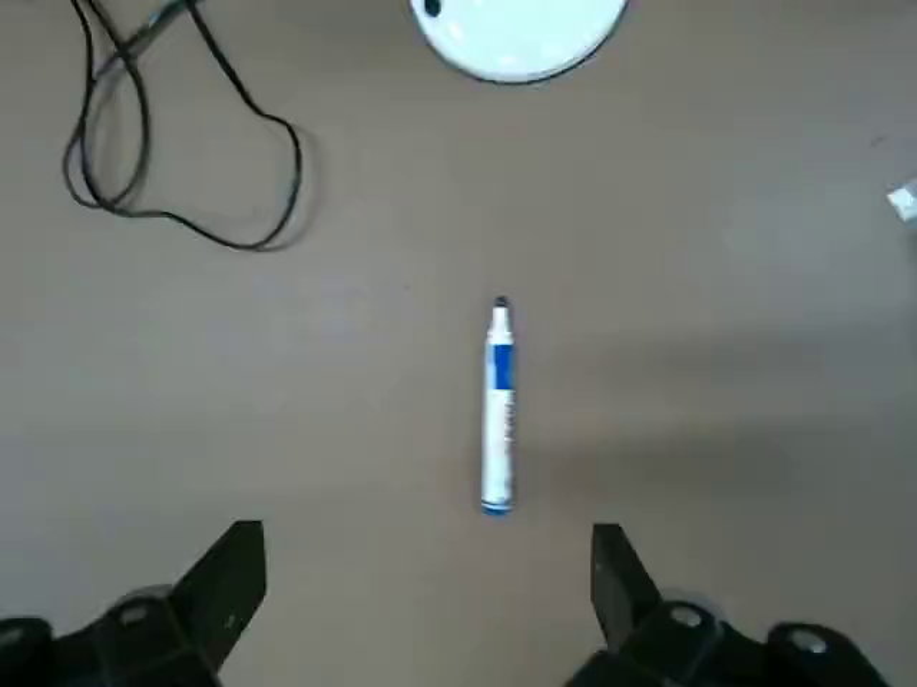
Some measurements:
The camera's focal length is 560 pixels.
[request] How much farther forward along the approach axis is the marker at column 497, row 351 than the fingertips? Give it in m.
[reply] About 0.197 m.
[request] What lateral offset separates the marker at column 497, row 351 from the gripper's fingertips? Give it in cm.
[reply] Right by 2.8 cm.
